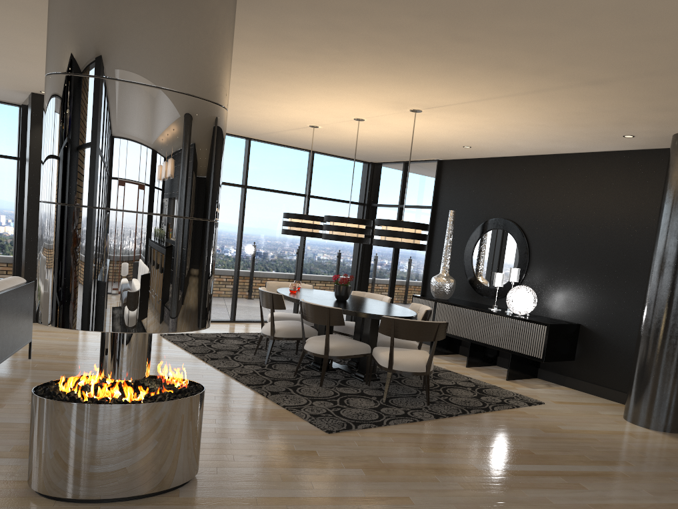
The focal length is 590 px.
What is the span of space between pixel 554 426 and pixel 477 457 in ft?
4.44

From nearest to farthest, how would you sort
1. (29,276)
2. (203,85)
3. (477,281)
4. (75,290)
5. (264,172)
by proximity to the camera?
(75,290), (203,85), (29,276), (477,281), (264,172)

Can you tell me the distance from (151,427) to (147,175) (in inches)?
50.2

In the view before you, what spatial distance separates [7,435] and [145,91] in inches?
93.9

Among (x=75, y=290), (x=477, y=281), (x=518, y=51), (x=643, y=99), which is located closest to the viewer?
(x=75, y=290)

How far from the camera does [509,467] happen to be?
4017 mm

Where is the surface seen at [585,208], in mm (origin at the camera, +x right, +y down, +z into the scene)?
(2848, -527, 6893)

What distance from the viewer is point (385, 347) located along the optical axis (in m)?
5.73

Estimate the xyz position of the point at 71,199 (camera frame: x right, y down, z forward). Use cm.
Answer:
(-125, -26, 280)

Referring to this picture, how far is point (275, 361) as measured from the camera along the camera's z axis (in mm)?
6471

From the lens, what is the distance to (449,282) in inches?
313

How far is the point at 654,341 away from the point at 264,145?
589 cm

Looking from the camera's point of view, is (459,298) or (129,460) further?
(459,298)

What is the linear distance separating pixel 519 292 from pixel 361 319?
1.91 m

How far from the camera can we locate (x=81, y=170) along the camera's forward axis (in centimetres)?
279

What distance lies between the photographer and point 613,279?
6526 millimetres

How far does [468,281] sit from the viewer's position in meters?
8.22

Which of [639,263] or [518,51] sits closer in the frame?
[518,51]

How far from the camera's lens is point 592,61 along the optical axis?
386 cm

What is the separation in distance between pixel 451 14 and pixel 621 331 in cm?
448

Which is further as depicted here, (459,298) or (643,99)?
(459,298)

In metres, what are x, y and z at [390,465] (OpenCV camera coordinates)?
(0.34, 1.41, 3.83)

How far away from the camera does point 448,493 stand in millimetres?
3471
